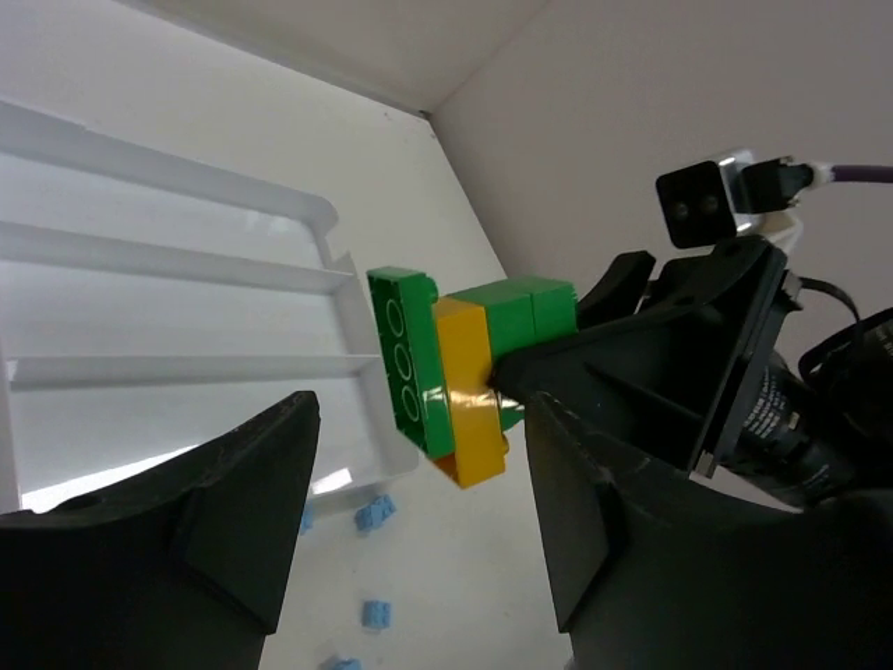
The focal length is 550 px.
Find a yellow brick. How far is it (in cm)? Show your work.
Pixel: (479, 459)
Edges: (469, 303), (471, 484)
Size in the image = √((471 - 469)² + (484 - 303)²) = 181 px
Physical size ≈ 6.6 cm
Depth = focal length · physical size / size in the image = 550 · 6.6 / 181 = 20.1 cm
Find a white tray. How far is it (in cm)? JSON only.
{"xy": [175, 293], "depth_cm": 38.1}
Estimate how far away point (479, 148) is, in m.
0.849
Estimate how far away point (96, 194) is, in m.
0.370
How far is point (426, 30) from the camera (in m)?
0.706
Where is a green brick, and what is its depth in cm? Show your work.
Pixel: (405, 293)
Edges: (399, 268), (435, 456)
Size in the image = √((435 - 399)² + (456 - 268)²) = 191 px
Physical size ≈ 6.6 cm
Depth = focal length · physical size / size in the image = 550 · 6.6 / 191 = 19.0 cm
